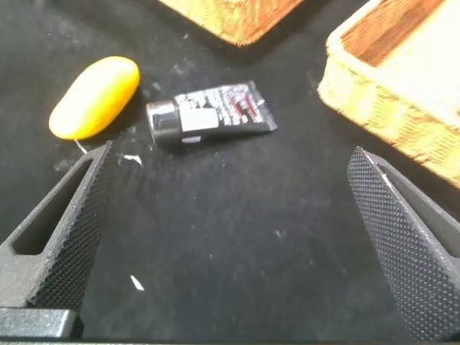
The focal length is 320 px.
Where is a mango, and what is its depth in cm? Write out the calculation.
Position in the image: (93, 95)
Endpoints: (63, 139), (128, 58)
Size in the image = √((128 - 63)² + (139 - 58)²) = 104 px
True size ≈ 12.0 cm
Depth = focal length · true size / size in the image = 320 · 12.0 / 104 = 36.9 cm
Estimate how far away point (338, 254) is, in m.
0.274
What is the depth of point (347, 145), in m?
0.319
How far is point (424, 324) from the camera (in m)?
0.081
